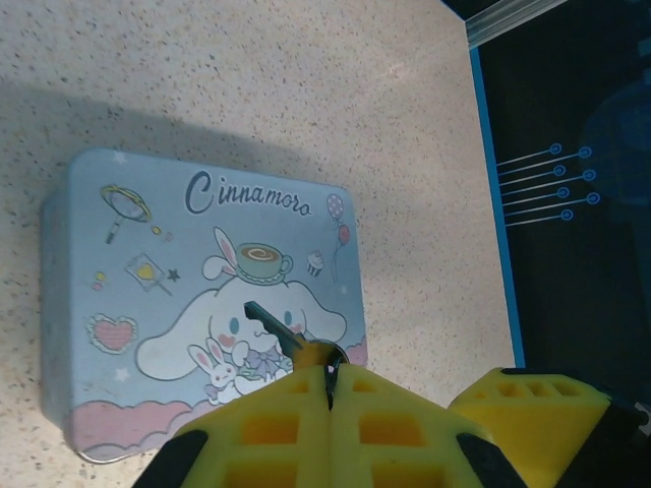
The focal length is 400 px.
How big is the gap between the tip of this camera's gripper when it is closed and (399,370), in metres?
0.338

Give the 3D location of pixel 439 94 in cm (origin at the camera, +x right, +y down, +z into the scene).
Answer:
(16.6, -21.7, 57.2)

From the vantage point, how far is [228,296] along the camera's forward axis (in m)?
0.199

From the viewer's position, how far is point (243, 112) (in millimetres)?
318

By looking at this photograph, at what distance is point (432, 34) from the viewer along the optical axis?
1.932 ft

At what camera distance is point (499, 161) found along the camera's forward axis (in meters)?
0.705

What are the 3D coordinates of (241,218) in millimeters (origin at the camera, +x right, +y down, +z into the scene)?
(-44, -13, 211)

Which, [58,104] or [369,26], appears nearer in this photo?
[58,104]

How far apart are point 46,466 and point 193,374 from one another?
0.096m

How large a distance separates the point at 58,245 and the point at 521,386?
0.200 metres

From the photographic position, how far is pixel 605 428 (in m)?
0.150

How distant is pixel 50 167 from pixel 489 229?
0.581m

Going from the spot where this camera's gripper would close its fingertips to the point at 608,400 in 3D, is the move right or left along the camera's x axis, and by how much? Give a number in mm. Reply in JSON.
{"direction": "right", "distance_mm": 109}

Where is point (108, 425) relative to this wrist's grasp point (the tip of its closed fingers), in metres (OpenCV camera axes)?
(-0.086, 0.037, 0.061)

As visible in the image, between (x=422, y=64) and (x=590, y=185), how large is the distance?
0.323 meters

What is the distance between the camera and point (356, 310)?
0.264m

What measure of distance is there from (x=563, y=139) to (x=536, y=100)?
0.085 metres

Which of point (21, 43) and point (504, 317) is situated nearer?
point (21, 43)

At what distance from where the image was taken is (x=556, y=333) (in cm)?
63.5

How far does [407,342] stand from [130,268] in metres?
0.323

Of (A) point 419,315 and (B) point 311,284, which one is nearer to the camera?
(B) point 311,284

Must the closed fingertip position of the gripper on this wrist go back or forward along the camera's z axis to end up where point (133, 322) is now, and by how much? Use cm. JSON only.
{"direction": "forward", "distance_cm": 7.3}

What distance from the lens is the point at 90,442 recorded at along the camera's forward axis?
14.9 cm

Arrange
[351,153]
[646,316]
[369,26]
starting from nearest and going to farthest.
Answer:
1. [351,153]
2. [369,26]
3. [646,316]

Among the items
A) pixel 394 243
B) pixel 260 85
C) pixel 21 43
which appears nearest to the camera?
pixel 21 43

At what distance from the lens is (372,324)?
0.390 m

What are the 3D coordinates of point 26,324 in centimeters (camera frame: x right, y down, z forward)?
(-15.3, 4.2, 20.0)
